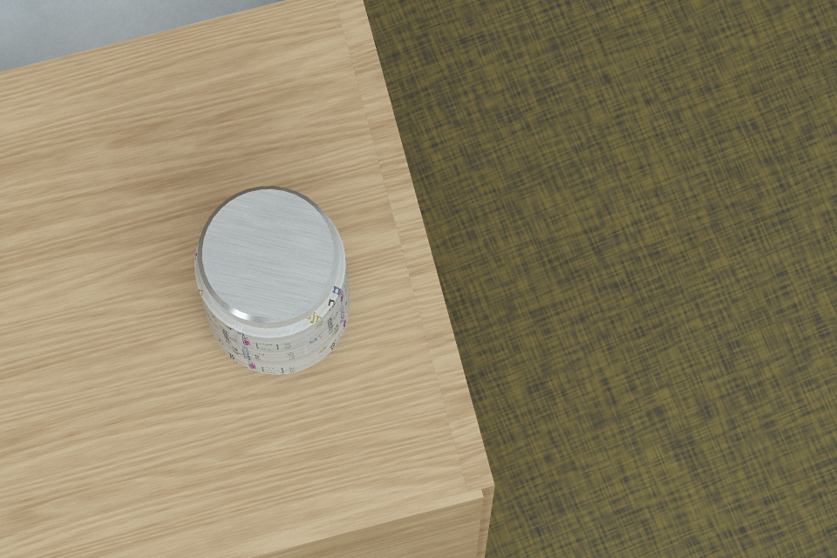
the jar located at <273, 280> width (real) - 0.2 feet
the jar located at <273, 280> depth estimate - 4.4 feet
